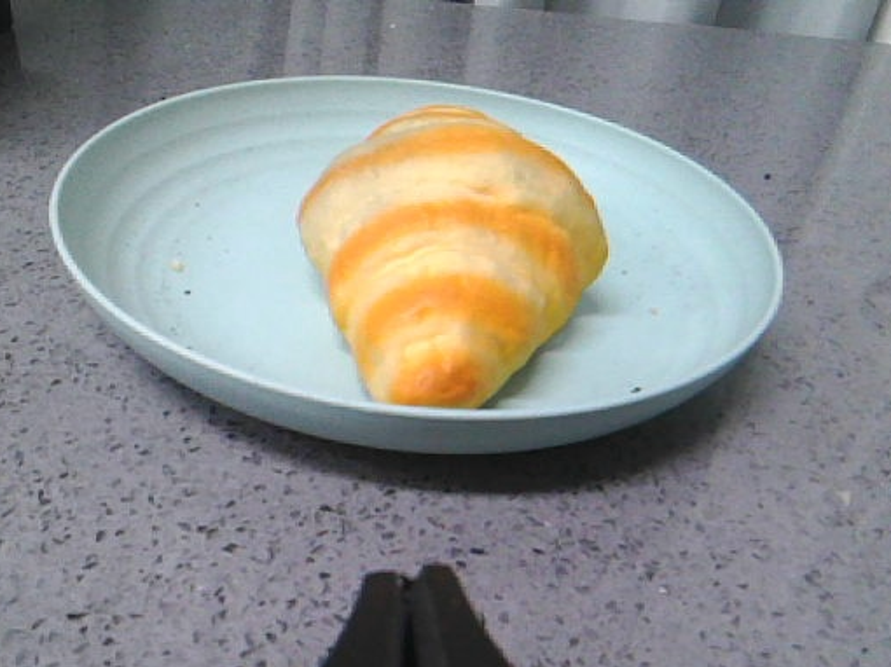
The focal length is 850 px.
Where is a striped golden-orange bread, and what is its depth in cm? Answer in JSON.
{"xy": [455, 240], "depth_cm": 20.6}
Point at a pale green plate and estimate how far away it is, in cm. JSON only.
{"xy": [175, 205], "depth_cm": 27.6}
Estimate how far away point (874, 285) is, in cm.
29.2
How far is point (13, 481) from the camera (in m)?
0.18
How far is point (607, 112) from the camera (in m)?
0.41
